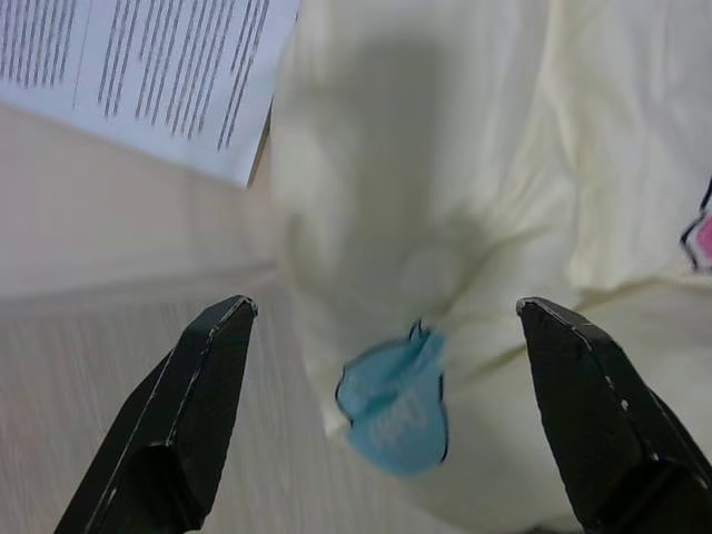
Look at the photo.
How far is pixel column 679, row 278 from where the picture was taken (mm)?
The camera is separated from pixel column 679, row 278 by 233 mm.
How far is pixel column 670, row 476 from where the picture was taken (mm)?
The camera is separated from pixel column 670, row 476 by 63 mm.
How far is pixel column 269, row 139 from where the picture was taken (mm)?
The camera is separated from pixel column 269, row 139 by 235 mm.
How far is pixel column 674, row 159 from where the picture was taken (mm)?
The camera is separated from pixel column 674, row 159 by 212 mm.
